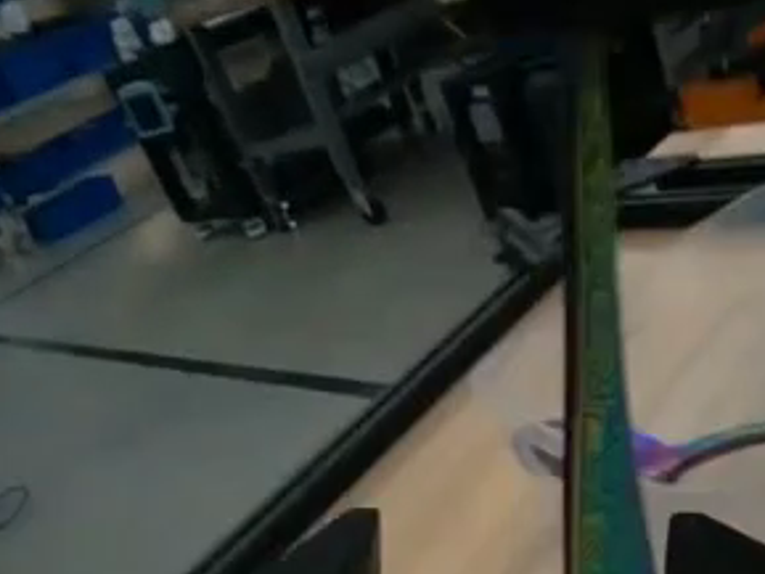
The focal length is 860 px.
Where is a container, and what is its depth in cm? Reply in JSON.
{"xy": [88, 202], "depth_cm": 450.7}
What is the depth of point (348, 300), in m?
2.885
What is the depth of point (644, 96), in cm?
253.0
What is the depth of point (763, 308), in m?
0.467
